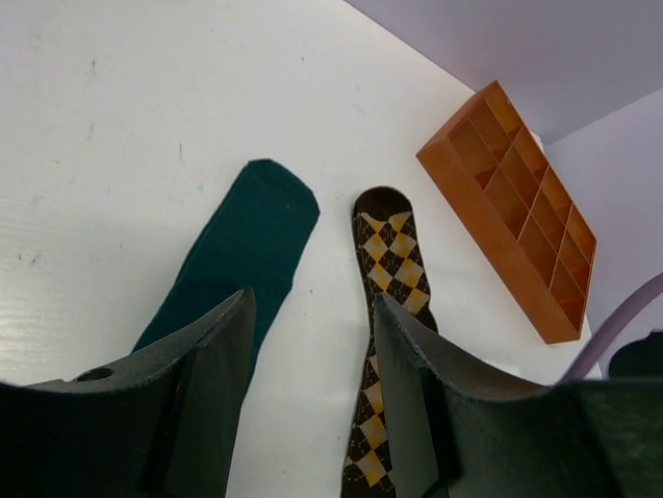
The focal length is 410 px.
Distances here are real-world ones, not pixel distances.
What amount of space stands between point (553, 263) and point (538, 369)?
0.157 metres

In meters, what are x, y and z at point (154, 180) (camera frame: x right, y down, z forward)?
(-0.135, -0.052, 0.310)

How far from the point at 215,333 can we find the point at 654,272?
2.715ft

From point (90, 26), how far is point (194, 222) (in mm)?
174

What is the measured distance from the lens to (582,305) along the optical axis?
61.6 centimetres

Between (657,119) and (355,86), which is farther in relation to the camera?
(657,119)

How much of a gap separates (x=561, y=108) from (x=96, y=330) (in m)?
0.860

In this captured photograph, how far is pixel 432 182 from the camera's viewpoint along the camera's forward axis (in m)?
0.548

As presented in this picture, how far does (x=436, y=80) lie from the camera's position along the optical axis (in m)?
0.649

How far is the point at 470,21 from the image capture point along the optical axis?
0.597 metres

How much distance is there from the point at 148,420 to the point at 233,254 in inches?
10.37

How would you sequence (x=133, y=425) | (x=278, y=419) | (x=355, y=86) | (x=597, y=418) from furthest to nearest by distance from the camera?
1. (x=355, y=86)
2. (x=278, y=419)
3. (x=133, y=425)
4. (x=597, y=418)

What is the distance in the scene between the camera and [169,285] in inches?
11.50

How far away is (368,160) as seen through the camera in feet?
1.567

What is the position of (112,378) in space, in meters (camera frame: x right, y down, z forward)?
(-0.038, 0.022, 0.069)

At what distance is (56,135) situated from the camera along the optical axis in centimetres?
27.7

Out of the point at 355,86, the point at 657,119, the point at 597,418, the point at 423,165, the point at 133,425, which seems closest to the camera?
the point at 597,418

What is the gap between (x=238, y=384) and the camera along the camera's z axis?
0.126 meters

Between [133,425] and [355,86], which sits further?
[355,86]

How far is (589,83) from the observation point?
726 mm

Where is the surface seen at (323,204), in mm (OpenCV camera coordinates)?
(-8, -44, 411)

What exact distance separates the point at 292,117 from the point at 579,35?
509 mm

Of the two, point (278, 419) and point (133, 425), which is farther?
point (278, 419)
